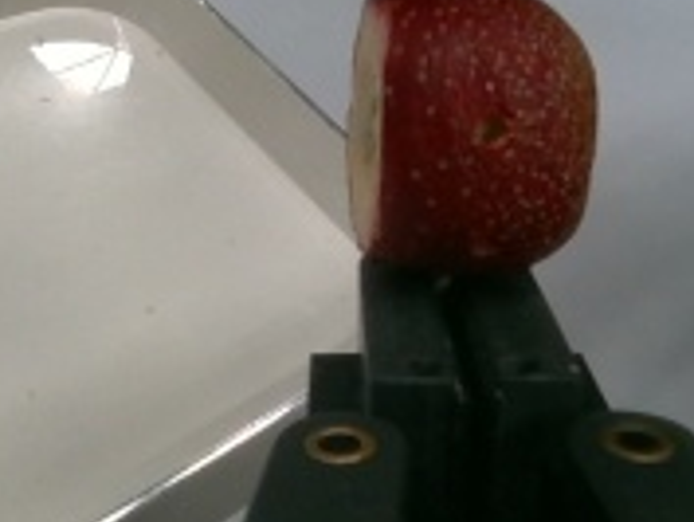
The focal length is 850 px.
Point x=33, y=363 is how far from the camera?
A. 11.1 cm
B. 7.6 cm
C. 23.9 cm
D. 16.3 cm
D.
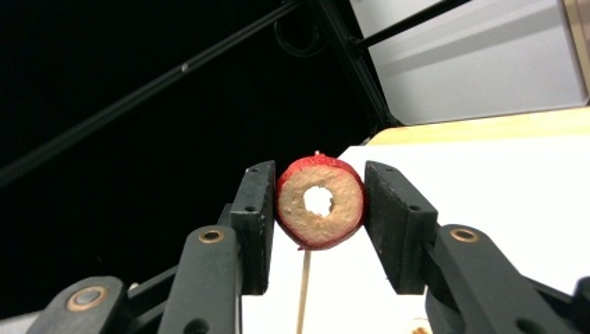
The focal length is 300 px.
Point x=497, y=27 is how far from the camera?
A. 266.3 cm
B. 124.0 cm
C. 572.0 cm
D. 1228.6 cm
B.
